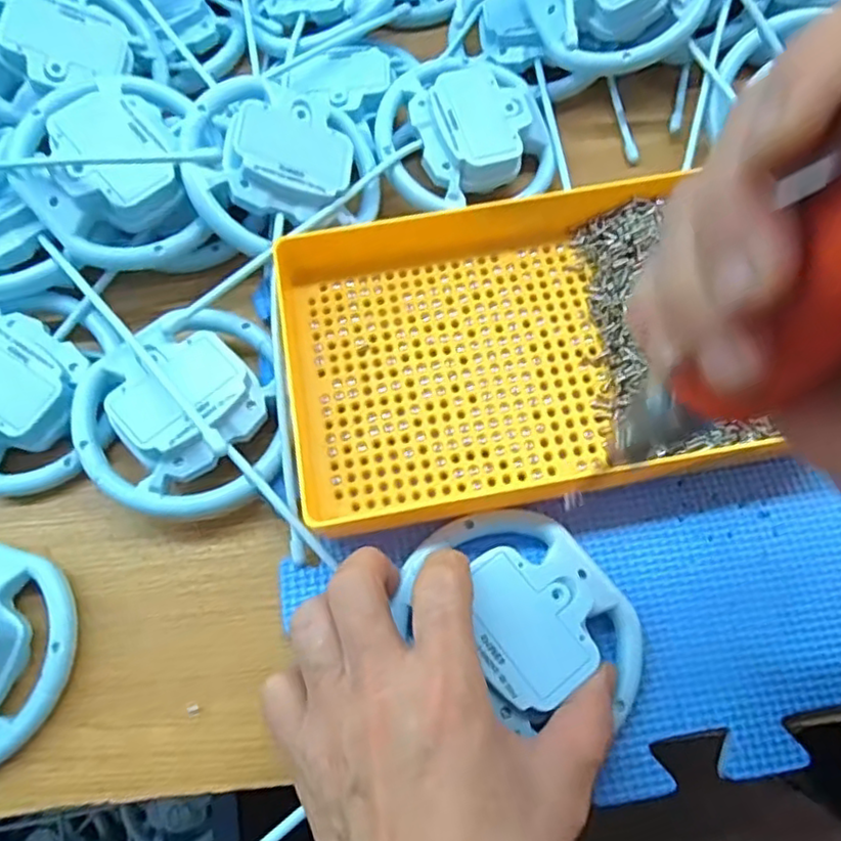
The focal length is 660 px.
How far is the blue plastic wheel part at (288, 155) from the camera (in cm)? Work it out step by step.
Edge pixels: (197, 214), (342, 112)
Real size: about 9.5 cm
Size in the image = sqrt((342 - 197)^2 + (214 - 112)^2) = 177 px
Depth = focal length * real size / size in the image = 660 * 9.5 / 177 = 35.4 cm
